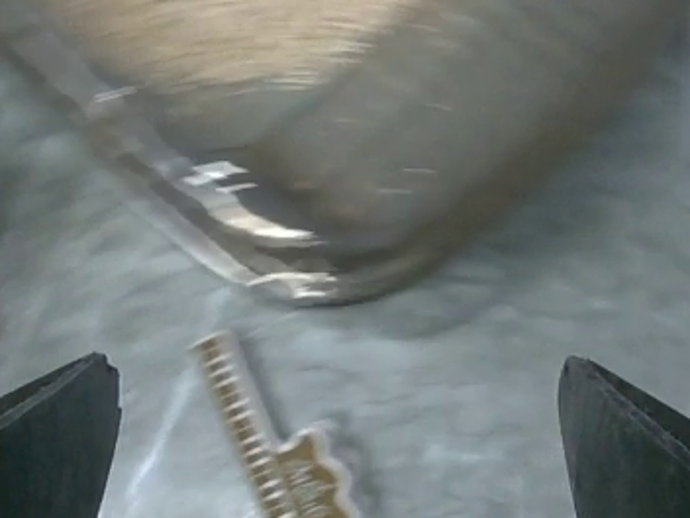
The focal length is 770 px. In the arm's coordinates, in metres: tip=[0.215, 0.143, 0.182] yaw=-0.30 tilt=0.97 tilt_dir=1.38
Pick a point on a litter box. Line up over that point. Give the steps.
Litter box: at (324, 193)
Going straight down, the gripper lands at: (421, 357)
Offset right in the image ≈ -0.023 m
Offset up in the image ≈ 0.054 m
Image right, in the arm's axes = (cos(yaw), sin(yaw)) = (cos(-0.30), sin(-0.30)) = (0.955, -0.296)
Image up, in the arm's axes = (-sin(yaw), cos(yaw)) = (0.296, 0.955)
Move = offset right · image right + offset up · image up = -0.023 · (0.955, -0.296) + 0.054 · (0.296, 0.955) = (-0.006, 0.058) m
New position = tip + move = (0.215, 0.143) + (-0.006, 0.058) = (0.209, 0.201) m
Distance to move = √((-0.006)² + 0.058²) = 0.058 m
Lined up already (within 0.02 m)? 0.058 ≥ 0.02, so no
